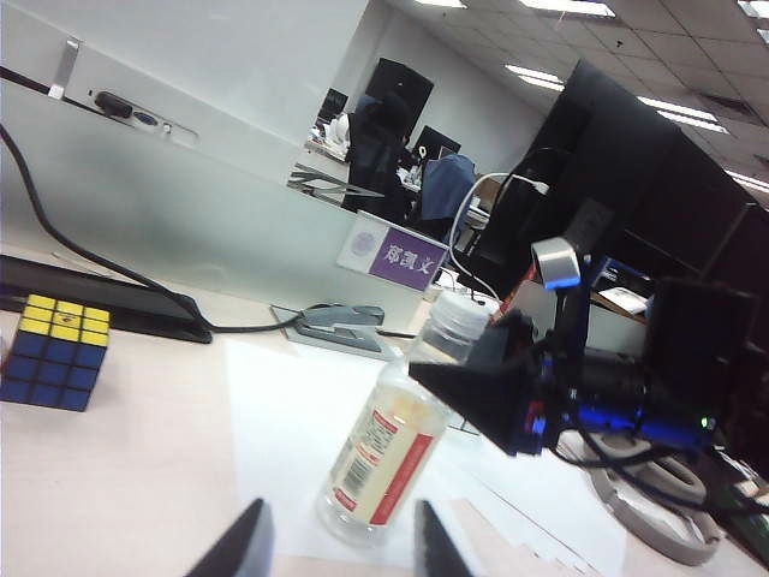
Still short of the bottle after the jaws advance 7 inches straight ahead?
yes
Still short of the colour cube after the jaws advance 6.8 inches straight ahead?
yes
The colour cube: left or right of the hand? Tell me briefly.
The colour cube lies to the gripper's left.
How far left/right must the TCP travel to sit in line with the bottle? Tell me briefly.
Laterally, the bottle lies away from the gripper tips by 0.5 inches right.
